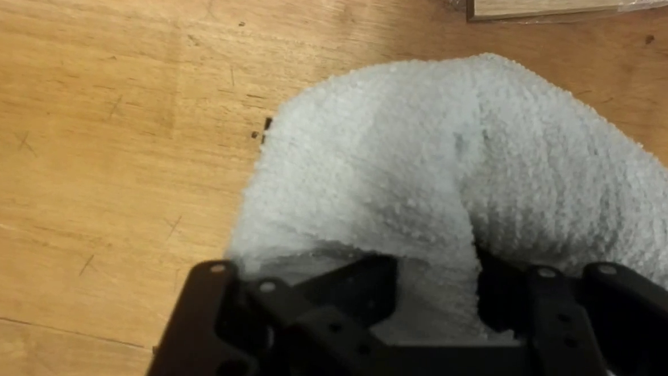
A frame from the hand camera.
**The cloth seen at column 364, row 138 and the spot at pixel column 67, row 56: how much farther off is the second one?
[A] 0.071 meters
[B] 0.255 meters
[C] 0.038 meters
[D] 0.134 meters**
D

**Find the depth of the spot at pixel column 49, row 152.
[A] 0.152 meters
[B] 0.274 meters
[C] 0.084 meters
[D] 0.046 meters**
B

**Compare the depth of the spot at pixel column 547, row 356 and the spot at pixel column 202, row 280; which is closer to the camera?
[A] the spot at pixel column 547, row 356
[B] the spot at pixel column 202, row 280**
A

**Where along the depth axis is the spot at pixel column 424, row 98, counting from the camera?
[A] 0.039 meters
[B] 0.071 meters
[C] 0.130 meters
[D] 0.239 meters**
C

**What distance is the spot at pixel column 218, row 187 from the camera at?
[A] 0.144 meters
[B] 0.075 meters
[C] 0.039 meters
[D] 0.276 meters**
D

